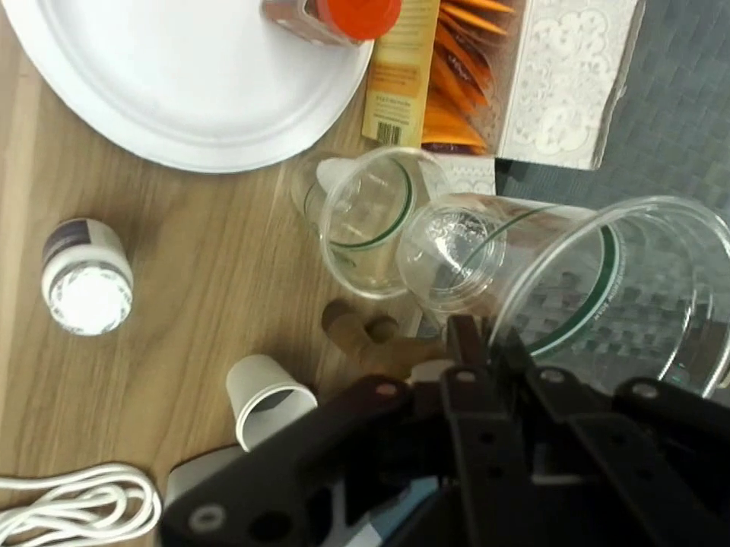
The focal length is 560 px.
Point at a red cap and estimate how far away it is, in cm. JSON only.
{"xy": [357, 23], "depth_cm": 28.5}
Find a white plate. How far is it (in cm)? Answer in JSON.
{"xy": [191, 80], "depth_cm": 35.6}
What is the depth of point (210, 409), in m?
0.46
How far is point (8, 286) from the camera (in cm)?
35.2
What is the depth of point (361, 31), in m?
0.29
